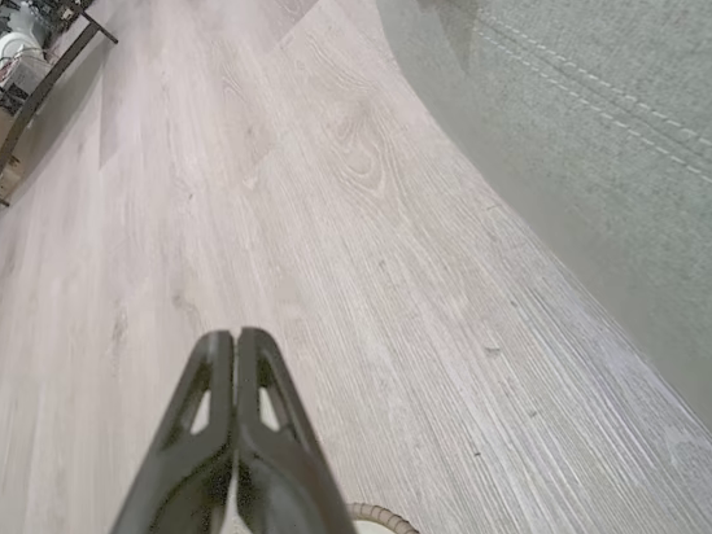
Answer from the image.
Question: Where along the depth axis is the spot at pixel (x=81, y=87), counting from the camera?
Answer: about 2.314 m

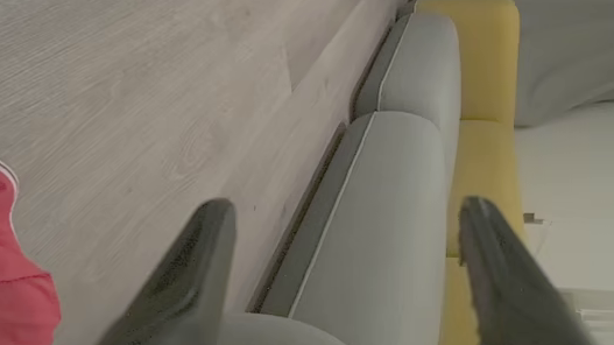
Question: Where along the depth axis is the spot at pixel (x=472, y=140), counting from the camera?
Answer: about 2.942 m

